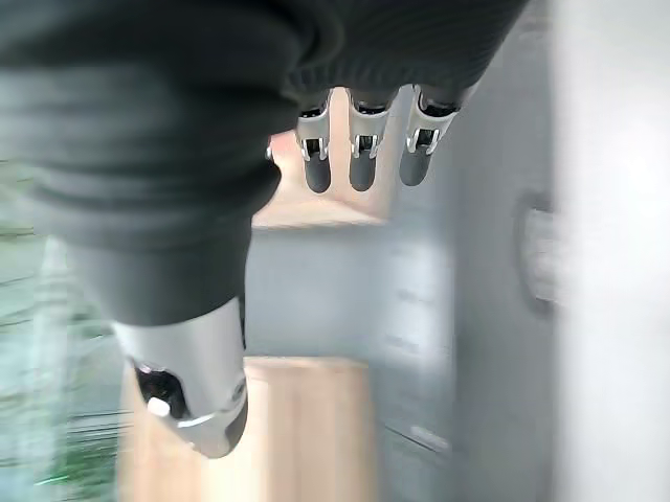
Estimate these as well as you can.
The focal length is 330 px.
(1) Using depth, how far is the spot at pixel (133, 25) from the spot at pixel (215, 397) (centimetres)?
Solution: 7.5 cm.
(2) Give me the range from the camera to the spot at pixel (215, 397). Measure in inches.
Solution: 3.3 in.
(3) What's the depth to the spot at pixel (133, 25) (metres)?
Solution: 0.041 m.
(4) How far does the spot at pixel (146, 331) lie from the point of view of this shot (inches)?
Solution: 2.7 in.
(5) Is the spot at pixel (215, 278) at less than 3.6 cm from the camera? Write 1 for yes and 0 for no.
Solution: 0
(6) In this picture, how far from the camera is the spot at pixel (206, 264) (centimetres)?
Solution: 6.5 cm.
